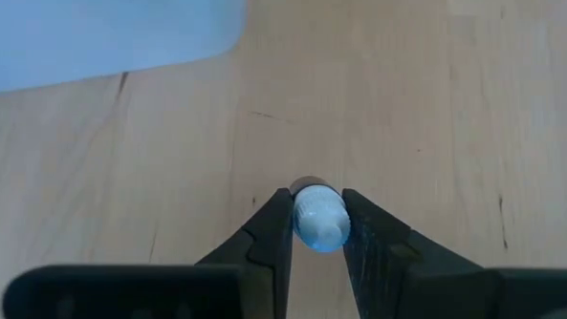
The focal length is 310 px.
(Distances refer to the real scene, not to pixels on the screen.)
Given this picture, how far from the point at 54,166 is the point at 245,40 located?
96mm

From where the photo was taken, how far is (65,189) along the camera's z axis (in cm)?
12.4

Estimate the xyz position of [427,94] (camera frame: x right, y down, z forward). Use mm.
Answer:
(64, -29, 136)

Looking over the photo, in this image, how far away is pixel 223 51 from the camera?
13.6 centimetres

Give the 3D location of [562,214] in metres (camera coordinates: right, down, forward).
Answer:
(0.115, 0.023, 0.126)

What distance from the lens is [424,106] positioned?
0.135m

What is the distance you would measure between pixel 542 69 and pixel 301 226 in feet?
0.453

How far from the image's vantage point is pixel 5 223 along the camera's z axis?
121 millimetres

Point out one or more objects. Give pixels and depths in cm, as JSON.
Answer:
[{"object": "small bottle", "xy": [318, 218], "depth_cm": 8.8}]

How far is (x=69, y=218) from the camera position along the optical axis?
12.2cm

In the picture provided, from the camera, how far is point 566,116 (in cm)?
13.5

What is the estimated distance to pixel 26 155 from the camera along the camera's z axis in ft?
0.415

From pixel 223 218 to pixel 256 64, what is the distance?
6.8cm

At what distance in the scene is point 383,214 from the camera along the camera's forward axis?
86 mm

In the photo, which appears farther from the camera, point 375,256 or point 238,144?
point 238,144

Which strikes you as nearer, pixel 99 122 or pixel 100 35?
pixel 100 35

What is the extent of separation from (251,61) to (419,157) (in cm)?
8.3
